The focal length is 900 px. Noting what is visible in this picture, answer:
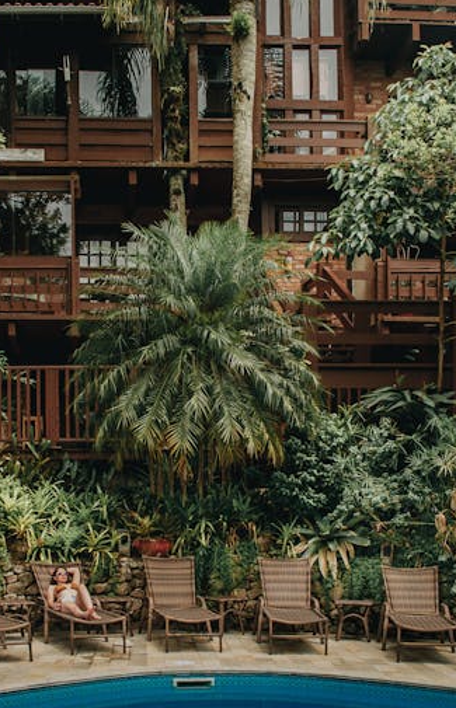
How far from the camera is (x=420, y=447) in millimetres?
11573

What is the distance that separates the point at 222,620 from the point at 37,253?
9877 millimetres

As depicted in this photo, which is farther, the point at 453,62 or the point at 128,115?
the point at 128,115

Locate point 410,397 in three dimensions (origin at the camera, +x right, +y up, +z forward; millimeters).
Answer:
(2493, -596, 12357)

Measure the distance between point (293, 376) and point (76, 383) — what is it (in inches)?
112

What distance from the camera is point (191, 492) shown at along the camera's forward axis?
38.5 ft

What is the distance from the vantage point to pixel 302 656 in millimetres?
9446

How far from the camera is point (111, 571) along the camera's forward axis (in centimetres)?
1063

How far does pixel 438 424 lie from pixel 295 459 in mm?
1910

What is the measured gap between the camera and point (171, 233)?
1148 cm

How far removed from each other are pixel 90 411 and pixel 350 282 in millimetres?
7754

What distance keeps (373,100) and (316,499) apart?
1086 centimetres

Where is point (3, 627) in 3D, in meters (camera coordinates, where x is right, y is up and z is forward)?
(-2.28, -2.78, 9.06)

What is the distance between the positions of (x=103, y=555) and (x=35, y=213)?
348 inches

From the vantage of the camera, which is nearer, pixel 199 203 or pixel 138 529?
pixel 138 529

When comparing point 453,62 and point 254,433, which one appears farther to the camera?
point 453,62

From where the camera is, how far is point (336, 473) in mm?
11336

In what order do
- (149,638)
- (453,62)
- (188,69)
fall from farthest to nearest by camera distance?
1. (188,69)
2. (453,62)
3. (149,638)

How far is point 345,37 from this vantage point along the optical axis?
1883 cm

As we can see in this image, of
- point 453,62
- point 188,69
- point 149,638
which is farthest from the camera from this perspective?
point 188,69

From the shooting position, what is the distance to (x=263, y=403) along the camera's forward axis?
11078mm

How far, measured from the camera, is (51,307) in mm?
15731

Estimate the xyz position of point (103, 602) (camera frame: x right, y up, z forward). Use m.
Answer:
(-1.43, -2.84, 10.23)
